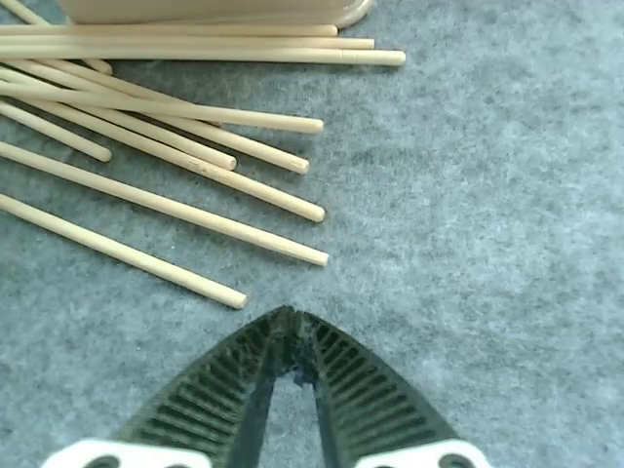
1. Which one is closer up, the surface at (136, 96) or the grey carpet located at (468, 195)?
grey carpet located at (468, 195)
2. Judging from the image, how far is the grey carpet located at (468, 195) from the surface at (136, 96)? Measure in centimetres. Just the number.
14
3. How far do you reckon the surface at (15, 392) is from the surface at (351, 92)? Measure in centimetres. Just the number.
17
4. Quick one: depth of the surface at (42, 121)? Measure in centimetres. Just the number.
19
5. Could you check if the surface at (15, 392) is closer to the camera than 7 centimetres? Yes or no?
No.
